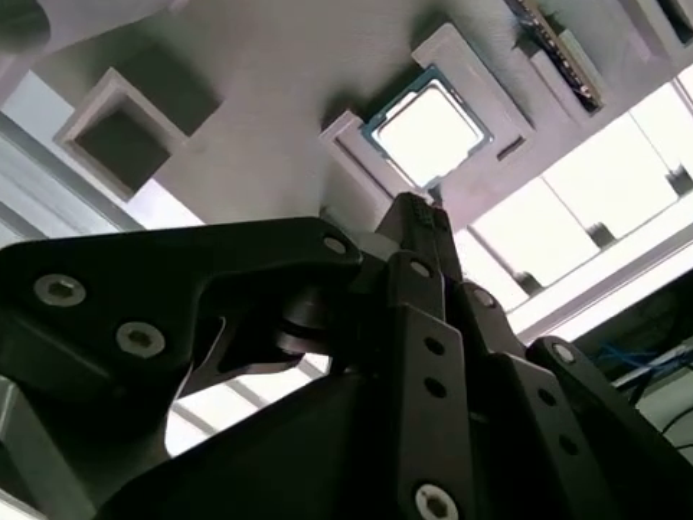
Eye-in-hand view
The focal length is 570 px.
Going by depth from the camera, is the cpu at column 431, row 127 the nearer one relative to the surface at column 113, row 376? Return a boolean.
false
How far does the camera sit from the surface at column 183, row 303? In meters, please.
around 0.084 m
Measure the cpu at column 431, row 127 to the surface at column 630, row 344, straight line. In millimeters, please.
around 1251 mm
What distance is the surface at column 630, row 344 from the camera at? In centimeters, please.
around 127.3 cm
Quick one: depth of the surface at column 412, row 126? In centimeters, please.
around 21.5 cm
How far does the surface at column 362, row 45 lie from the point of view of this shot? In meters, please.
around 0.215 m
